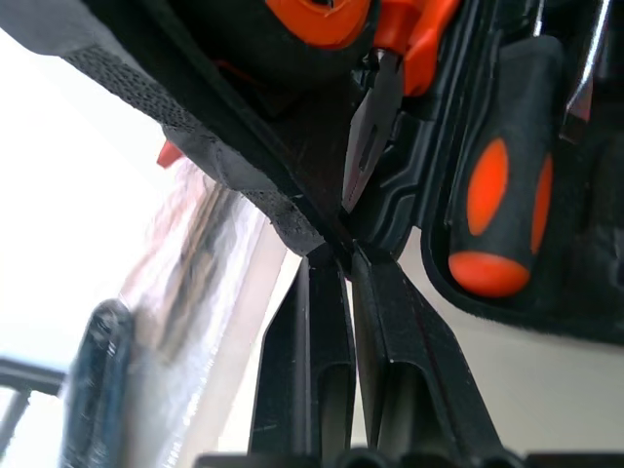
z offset the point at <10, 366> from the point at <307, 77> (meters) = 0.56
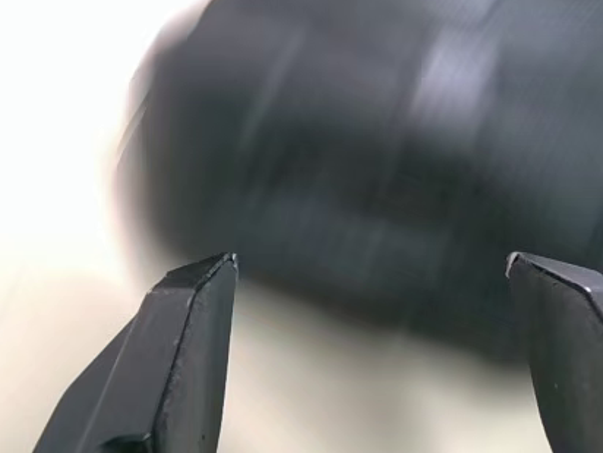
z offset the point at <302, 412> from the point at <152, 339> (meters) = 0.06
